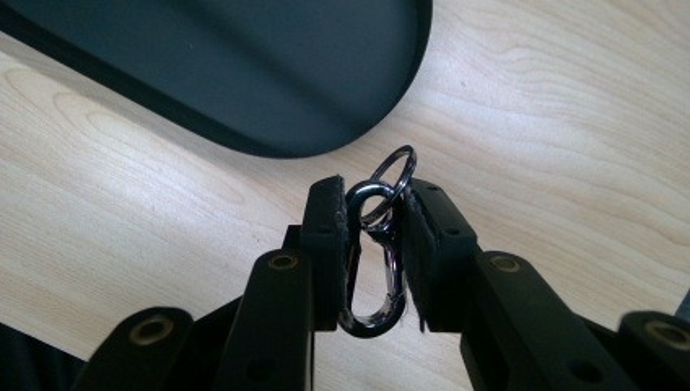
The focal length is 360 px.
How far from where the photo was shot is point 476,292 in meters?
0.071

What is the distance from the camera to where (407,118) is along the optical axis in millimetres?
212

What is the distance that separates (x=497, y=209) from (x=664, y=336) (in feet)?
0.543

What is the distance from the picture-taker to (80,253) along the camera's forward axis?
8.38 inches

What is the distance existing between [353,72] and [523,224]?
0.455 ft

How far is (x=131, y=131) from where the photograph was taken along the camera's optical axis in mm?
208

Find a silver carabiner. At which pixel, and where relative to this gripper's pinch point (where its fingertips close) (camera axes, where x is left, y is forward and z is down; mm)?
(375, 269), offset (-10, 106, 39)

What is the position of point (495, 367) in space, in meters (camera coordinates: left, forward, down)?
(-0.027, 0.063, 0.031)

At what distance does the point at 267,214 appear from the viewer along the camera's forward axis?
21.4 cm

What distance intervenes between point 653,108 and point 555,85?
2.48 inches

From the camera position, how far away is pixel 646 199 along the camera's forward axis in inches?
8.65

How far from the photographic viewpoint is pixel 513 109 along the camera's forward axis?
0.213 metres

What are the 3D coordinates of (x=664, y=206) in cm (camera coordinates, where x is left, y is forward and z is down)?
(-20.1, 22.0, 0.7)

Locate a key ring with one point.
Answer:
(393, 173)

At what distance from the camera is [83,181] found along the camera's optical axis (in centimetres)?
20.9

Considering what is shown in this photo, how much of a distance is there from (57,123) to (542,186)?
0.293 meters
